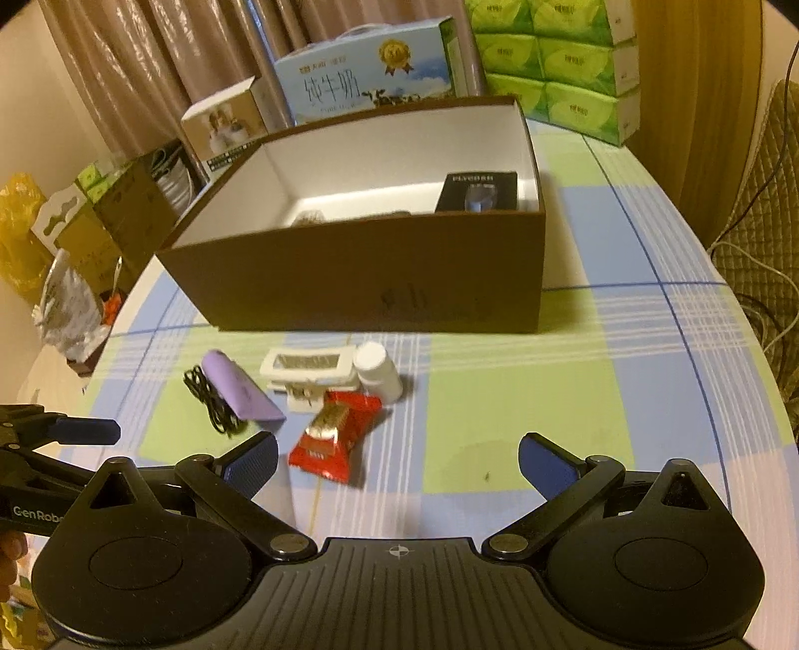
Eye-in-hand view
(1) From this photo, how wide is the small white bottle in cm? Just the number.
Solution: 2.6
